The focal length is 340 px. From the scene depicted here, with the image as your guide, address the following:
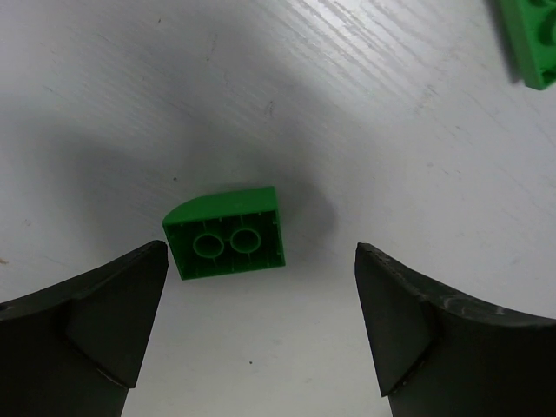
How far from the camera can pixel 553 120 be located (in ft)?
0.502

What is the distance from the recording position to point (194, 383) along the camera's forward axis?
0.766 feet

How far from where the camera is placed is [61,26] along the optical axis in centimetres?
12.1

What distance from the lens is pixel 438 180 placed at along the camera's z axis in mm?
165

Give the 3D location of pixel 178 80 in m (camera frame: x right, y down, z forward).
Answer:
(-0.037, -0.052, 0.133)

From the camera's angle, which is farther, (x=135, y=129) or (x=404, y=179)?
(x=404, y=179)

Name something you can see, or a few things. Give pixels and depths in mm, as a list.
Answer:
- upturned green lego (228, 243): 155 mm

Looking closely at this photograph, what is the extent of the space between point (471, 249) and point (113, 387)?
185 mm

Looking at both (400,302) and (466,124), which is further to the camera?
(466,124)

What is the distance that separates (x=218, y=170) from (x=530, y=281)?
0.199 m

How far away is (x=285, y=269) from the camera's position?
0.613ft

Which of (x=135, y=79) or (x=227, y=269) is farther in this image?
(x=227, y=269)

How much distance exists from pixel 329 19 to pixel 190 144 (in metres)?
0.074

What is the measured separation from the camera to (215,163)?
0.500 ft

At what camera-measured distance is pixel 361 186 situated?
164 millimetres

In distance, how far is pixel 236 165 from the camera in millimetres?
153

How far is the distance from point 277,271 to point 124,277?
0.094m

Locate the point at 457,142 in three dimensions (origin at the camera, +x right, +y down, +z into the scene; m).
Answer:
(0.085, -0.032, 0.155)
